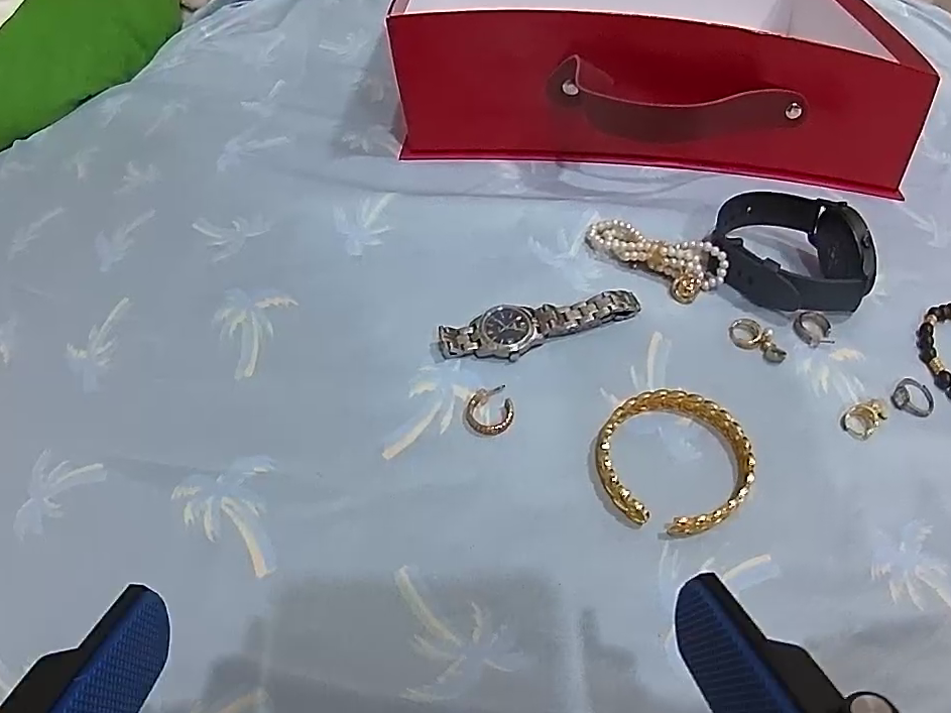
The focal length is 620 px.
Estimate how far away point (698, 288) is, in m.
0.261
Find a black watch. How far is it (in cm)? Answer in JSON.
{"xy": [833, 227], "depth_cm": 23.8}
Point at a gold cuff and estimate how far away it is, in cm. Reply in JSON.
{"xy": [666, 399], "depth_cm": 22.8}
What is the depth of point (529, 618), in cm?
18.9
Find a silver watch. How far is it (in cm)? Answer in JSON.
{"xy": [503, 332], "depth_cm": 25.3}
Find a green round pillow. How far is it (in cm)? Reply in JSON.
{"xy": [43, 8], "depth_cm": 45.3}
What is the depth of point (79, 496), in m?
0.237
